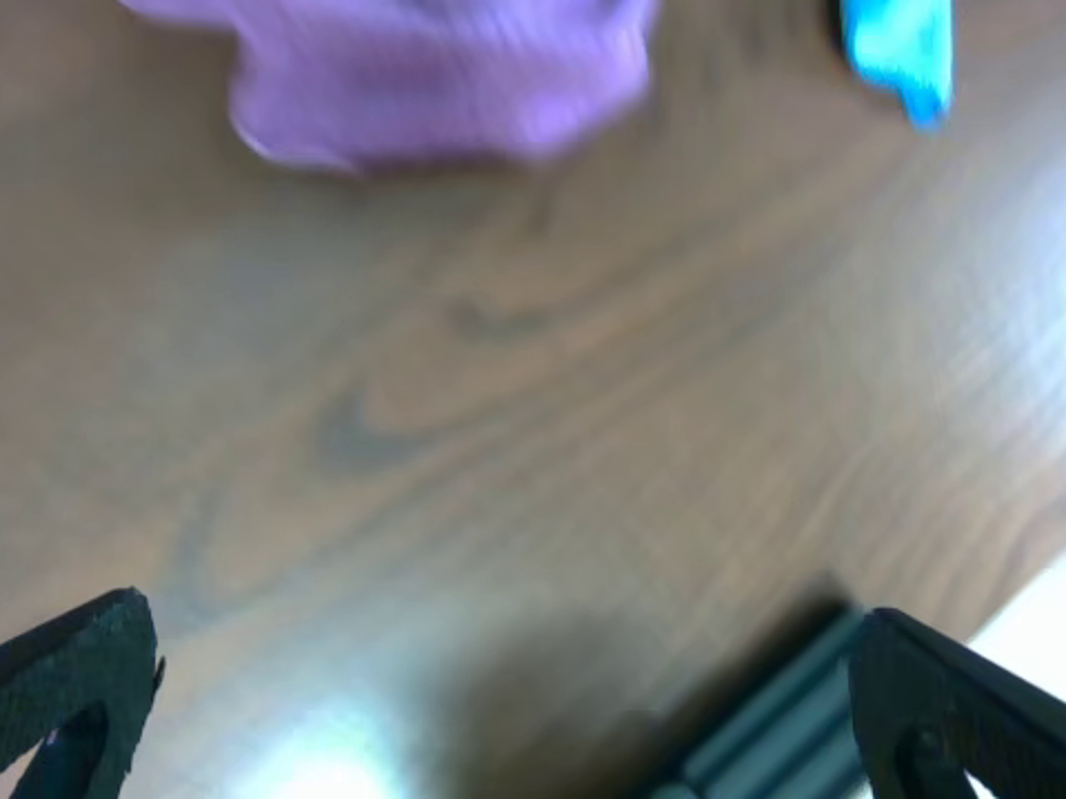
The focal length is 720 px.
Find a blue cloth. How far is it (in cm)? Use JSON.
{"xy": [913, 56], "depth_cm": 33.1}
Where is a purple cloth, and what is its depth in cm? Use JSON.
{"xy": [380, 81], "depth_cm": 28.7}
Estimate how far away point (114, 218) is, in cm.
30.3
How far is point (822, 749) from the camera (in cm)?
28.7
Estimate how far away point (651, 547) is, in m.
0.31
